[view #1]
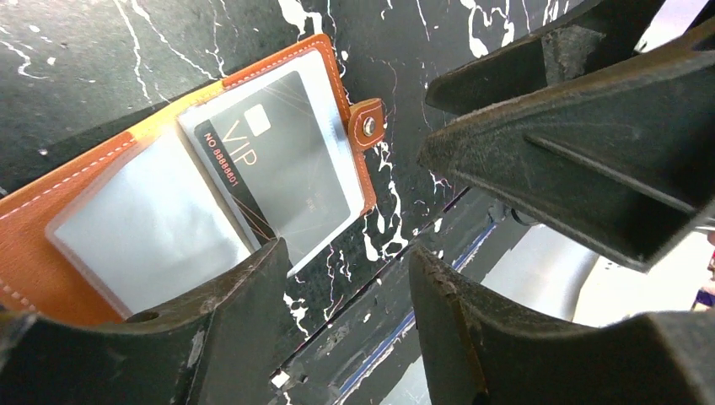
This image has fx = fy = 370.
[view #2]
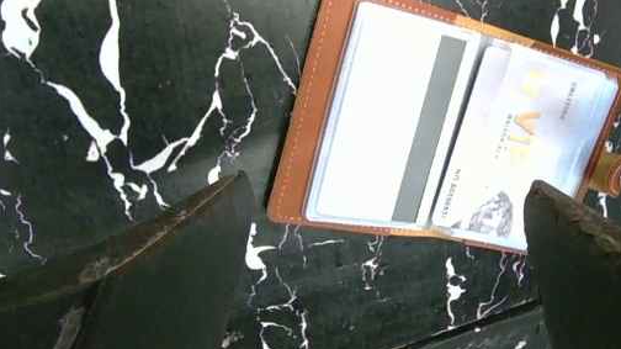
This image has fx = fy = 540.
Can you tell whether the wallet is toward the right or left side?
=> right
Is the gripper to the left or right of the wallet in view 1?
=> right
